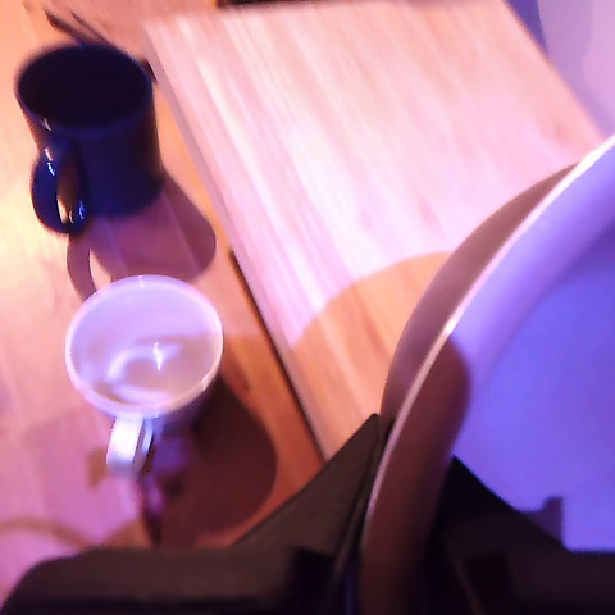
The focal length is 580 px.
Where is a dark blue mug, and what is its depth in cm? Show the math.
Position in the image: (83, 96)
Edge pixels: (77, 46), (103, 216)
Size in the image = √((103 - 77)² + (216 - 46)²) = 172 px
Real size ≈ 11.8 cm
Distance from the camera = focal length × real size / size in the image = 580 × 11.8 / 172 = 39.8 cm
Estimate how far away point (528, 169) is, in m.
0.406
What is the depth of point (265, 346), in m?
0.445
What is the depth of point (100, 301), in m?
0.345
